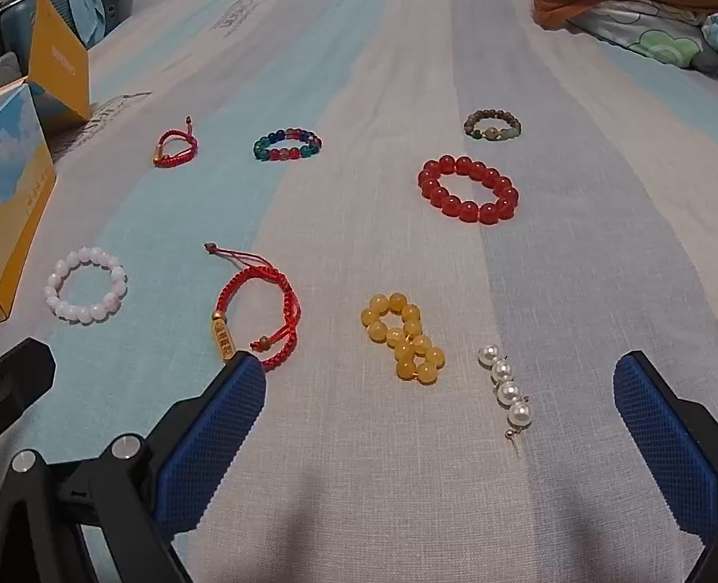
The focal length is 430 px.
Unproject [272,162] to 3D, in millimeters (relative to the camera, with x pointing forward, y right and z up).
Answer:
(362, -79, 110)

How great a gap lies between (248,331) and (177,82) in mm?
562

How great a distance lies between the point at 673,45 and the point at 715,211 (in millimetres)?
576

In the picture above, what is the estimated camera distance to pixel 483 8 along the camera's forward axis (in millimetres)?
768

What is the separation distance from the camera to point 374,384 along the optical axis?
0.681ft

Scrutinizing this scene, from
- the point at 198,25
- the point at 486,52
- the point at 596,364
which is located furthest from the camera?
the point at 198,25

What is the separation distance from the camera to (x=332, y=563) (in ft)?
0.495

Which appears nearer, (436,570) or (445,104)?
(436,570)

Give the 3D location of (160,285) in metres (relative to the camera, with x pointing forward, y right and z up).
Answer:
(0.268, -0.134, 0.000)

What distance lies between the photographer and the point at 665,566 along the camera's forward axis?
0.390 ft

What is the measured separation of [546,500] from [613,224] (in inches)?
8.00

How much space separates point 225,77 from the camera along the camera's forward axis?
58.1 cm

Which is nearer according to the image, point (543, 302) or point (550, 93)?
point (543, 302)

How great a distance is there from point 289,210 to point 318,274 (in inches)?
2.82

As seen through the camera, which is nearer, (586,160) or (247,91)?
(586,160)

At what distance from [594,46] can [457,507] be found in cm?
81.4

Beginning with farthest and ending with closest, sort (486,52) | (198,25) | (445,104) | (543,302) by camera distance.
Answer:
1. (198,25)
2. (486,52)
3. (445,104)
4. (543,302)

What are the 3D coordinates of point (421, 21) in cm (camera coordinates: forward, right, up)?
(72.0, 10.4, 52.8)

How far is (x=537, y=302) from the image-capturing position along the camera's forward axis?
0.227 metres

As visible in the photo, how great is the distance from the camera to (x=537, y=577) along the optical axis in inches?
5.24

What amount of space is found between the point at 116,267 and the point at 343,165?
20.0cm

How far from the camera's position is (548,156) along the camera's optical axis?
0.331 m

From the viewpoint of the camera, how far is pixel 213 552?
0.156 metres
